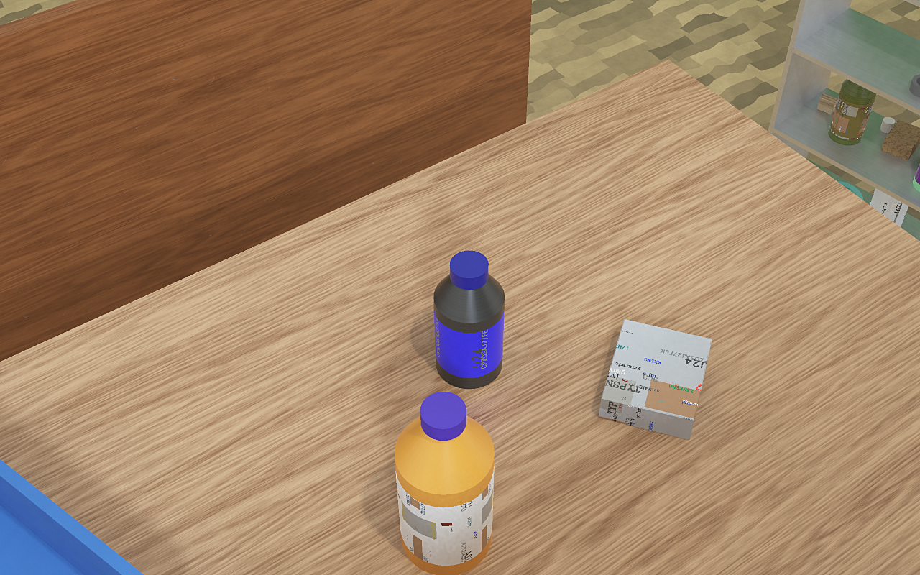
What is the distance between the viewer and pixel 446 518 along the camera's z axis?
0.765 metres

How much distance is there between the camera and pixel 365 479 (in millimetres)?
879

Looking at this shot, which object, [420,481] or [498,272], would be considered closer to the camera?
[420,481]

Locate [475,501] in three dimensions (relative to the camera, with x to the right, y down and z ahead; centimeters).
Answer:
(1.0, 14.4, 76.2)

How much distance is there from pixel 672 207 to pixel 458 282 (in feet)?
1.019

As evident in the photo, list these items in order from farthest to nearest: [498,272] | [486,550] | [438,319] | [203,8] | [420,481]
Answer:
[203,8] > [498,272] > [438,319] > [486,550] > [420,481]

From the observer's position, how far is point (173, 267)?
1.374m

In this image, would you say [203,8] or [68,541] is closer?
[68,541]

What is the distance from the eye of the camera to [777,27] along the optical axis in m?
2.905

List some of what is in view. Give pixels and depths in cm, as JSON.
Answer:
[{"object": "bottle", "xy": [468, 323], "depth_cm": 87.8}]

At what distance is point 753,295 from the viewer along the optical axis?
3.312ft

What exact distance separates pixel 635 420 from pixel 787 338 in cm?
16.9

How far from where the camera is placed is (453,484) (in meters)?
0.742

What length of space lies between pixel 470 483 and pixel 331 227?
397mm

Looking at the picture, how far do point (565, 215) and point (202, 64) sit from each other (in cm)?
43.7

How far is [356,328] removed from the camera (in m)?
0.985

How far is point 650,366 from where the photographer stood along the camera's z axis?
0.919 meters

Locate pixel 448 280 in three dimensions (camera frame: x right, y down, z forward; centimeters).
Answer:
(-0.9, -0.5, 88.2)
